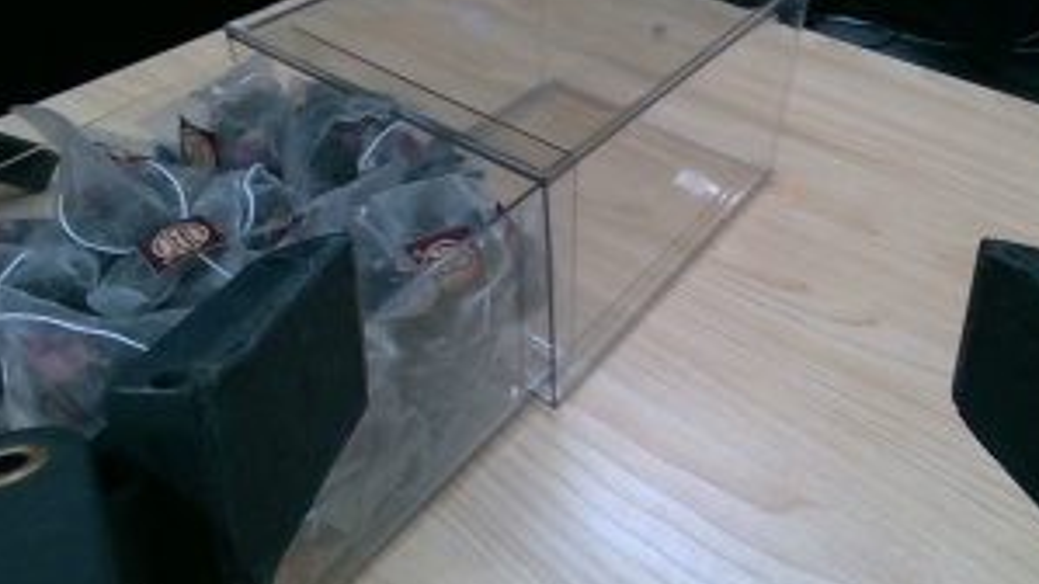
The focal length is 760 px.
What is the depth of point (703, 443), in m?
0.28
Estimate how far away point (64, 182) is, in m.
0.22
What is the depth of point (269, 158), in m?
0.25
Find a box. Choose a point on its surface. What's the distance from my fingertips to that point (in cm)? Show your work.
Where the fingertips would meet: pixel (655, 308), depth: about 11.2 cm
Box: pixel (540, 71), depth: about 45.5 cm
Ahead = object depth - fingertip depth = 45.5 - 11.2 = 34.3 cm
Right of the fingertips: about -4.2 cm
Down from the fingertips: about -11.8 cm
Distance = sqrt(ahead^2 + right^2 + down^2) = sqrt(34.3^2 + (-4.2)^2 + (-11.8)^2) = 36.5 cm
